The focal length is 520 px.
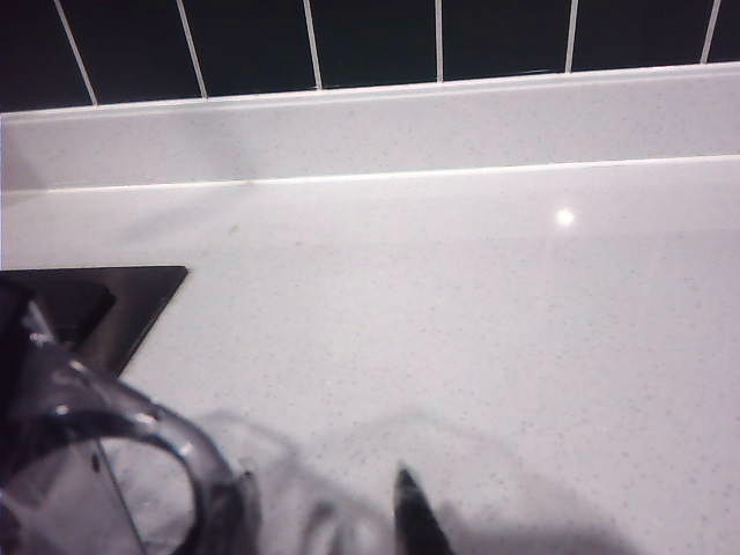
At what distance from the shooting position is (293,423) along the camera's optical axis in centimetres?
18.5

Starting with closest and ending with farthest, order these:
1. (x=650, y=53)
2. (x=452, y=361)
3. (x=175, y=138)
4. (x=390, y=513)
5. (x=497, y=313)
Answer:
1. (x=390, y=513)
2. (x=452, y=361)
3. (x=497, y=313)
4. (x=650, y=53)
5. (x=175, y=138)

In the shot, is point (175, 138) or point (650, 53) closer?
point (650, 53)

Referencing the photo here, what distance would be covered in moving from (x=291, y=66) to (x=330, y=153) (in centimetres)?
5.8

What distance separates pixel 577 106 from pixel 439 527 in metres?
0.266

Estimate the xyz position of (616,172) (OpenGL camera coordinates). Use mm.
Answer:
(150, 65, -331)

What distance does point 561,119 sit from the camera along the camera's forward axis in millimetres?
326

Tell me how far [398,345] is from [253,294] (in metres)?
0.082

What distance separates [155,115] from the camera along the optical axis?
1.134 ft

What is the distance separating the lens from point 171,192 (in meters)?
0.366

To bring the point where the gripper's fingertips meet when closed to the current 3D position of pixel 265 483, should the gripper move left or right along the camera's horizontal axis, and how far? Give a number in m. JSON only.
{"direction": "left", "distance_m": 0.026}

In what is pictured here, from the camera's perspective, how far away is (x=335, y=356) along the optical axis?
0.697 ft

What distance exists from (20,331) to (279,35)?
0.291 m

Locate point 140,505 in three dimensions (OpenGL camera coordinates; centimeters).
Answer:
(-7.3, -7.1, -16.3)

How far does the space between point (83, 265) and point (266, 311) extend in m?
0.123

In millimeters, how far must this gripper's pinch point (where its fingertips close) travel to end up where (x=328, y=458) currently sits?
79

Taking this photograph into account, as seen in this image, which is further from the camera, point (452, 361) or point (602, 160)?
point (602, 160)

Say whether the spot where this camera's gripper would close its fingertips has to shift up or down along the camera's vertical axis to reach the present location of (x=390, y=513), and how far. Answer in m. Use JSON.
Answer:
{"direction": "down", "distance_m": 0.032}

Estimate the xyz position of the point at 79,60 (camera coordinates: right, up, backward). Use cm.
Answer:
(-19.3, 14.0, -34.3)

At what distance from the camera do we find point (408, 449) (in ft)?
0.565

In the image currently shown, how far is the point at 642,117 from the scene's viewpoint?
0.322 m

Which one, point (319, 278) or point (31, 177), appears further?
point (31, 177)

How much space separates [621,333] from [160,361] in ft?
0.617

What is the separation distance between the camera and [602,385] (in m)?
0.188

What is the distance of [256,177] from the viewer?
36.5cm

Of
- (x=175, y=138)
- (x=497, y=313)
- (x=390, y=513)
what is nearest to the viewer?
(x=390, y=513)

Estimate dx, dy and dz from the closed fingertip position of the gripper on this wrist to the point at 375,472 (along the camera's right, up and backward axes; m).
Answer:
(0.008, -0.025, -0.070)
